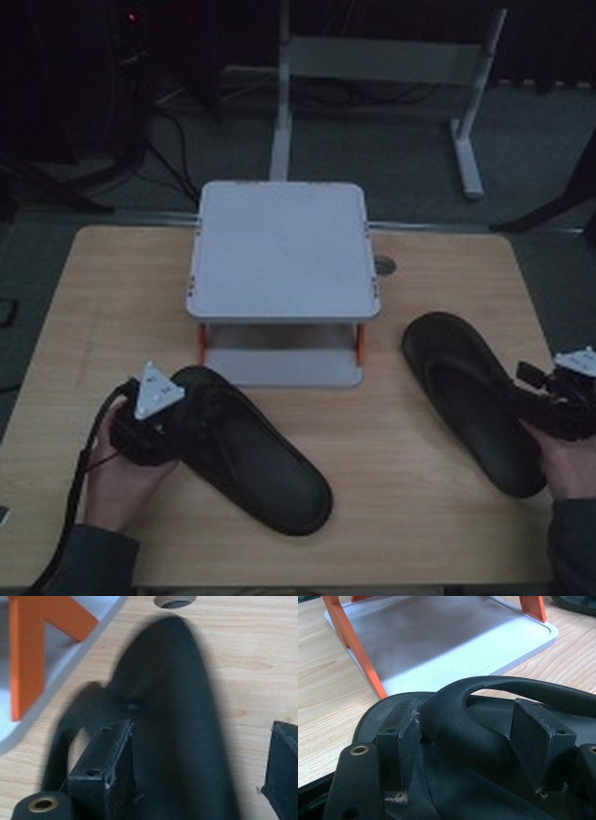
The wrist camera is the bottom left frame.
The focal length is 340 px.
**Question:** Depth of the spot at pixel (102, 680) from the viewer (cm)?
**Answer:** About 31.4 centimetres.

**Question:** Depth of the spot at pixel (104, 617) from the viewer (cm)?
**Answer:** About 37.6 centimetres.

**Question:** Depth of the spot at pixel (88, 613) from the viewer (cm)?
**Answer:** About 34.3 centimetres.

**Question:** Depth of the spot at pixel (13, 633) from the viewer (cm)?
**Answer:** About 26.2 centimetres.

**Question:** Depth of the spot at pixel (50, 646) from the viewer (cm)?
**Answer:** About 35.0 centimetres.

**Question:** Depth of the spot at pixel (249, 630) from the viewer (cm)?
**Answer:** About 33.0 centimetres.

